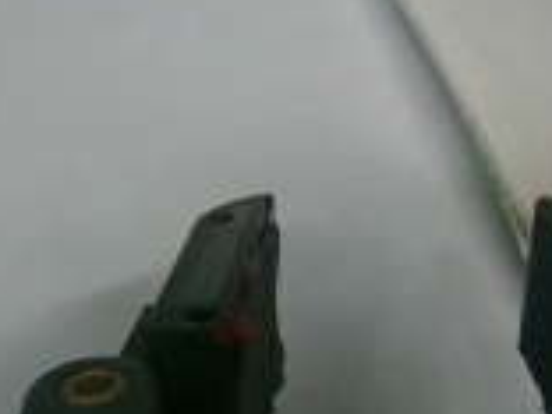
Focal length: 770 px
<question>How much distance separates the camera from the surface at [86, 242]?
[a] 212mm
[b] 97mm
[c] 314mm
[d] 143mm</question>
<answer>d</answer>
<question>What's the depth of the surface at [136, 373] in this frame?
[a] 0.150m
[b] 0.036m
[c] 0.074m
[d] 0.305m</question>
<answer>c</answer>
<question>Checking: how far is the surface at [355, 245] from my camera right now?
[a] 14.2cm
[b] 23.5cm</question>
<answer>a</answer>
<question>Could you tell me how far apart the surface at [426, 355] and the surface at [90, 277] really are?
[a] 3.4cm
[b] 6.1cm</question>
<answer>b</answer>
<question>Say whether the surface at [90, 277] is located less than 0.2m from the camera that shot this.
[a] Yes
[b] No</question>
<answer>a</answer>
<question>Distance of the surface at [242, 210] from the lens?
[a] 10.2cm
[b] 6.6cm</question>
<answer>a</answer>
